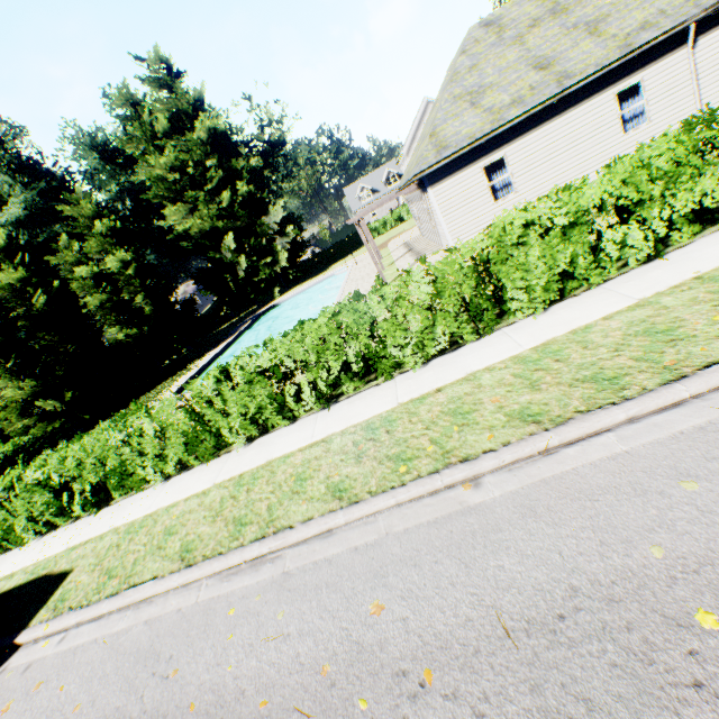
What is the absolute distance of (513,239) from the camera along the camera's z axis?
610 cm

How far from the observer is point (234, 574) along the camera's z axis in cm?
471

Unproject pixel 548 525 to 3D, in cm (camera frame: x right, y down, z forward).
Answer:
(171, 150, 325)

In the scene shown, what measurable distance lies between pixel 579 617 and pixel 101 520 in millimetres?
9600

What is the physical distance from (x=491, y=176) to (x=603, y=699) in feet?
52.0

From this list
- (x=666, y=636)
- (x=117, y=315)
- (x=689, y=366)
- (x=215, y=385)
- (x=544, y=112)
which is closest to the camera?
(x=666, y=636)

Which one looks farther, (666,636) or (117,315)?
(117,315)

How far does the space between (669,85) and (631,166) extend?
37.8 feet

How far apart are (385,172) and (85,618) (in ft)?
215

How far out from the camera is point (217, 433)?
8.18m

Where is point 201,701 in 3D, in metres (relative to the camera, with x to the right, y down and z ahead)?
(-1.49, 3.24, 3.40)

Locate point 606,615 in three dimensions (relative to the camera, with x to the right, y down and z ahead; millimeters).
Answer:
(1718, 1780, 2504)

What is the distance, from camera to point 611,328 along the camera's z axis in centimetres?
512

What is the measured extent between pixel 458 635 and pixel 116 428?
850 cm

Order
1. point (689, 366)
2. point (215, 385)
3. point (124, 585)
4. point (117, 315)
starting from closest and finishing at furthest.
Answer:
point (689, 366), point (124, 585), point (215, 385), point (117, 315)

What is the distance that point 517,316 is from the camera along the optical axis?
680 centimetres

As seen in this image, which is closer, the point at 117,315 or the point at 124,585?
the point at 124,585

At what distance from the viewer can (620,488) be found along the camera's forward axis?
10.6 ft

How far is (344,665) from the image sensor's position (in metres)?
3.06

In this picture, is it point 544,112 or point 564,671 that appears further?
point 544,112

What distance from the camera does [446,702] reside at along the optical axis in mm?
2514

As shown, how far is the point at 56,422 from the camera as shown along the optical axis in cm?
2062

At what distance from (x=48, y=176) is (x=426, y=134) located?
38.7 meters
